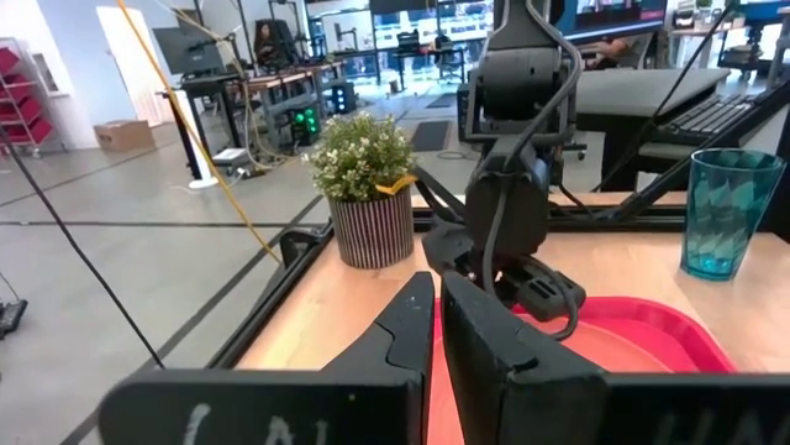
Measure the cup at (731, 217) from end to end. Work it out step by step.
True span ≈ 17.1 cm
Opposite edges: (725, 280), (739, 150)
Span in the image = √((739 − 725)² + (280 − 150)²) = 131 px
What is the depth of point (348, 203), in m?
0.597
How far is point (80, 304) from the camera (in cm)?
228.8
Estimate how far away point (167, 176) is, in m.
4.487
